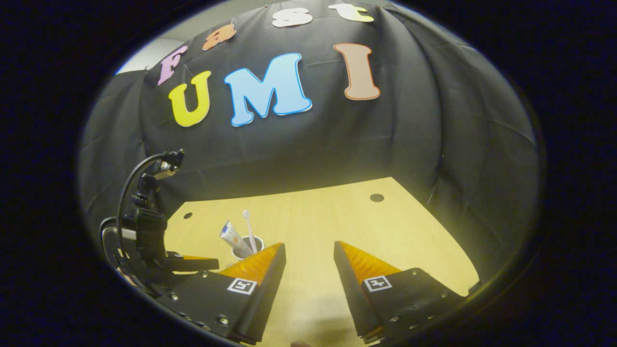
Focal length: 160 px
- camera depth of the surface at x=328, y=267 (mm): 305
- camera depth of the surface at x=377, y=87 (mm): 441
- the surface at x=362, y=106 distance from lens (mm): 486
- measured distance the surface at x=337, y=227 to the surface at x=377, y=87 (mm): 571
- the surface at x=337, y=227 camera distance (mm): 431
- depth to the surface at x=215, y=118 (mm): 564
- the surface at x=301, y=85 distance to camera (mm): 466
